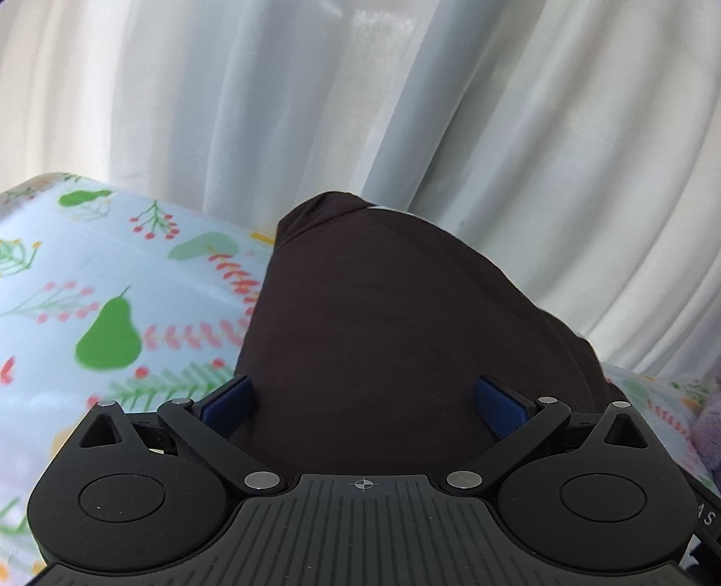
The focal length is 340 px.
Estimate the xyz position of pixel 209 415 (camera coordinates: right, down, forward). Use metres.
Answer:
(-0.049, 0.039, 0.097)

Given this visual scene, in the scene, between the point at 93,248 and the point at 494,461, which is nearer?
the point at 494,461

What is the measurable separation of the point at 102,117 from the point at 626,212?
0.79 meters

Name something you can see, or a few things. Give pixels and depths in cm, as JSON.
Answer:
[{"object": "pear-print cloth", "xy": [110, 279], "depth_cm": 29.3}, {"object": "dark maroon garment", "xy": [384, 325], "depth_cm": 14.9}]

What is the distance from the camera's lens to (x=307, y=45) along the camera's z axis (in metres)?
0.30

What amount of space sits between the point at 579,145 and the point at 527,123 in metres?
0.08

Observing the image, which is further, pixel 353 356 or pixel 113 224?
pixel 113 224

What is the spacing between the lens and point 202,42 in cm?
29.0

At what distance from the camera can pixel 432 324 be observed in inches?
6.07

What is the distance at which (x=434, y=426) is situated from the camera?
126mm

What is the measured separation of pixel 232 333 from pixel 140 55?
395 mm

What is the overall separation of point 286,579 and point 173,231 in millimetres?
456

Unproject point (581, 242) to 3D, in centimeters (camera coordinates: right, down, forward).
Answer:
(31.7, -7.5, 41.5)

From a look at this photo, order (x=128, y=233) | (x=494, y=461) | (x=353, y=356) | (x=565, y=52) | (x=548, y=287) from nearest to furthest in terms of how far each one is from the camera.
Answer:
(x=494, y=461) → (x=353, y=356) → (x=565, y=52) → (x=128, y=233) → (x=548, y=287)

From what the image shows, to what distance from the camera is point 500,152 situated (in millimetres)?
363

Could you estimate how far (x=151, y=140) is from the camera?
0.39 metres

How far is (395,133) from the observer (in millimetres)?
353

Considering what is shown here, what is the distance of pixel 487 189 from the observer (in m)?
0.39
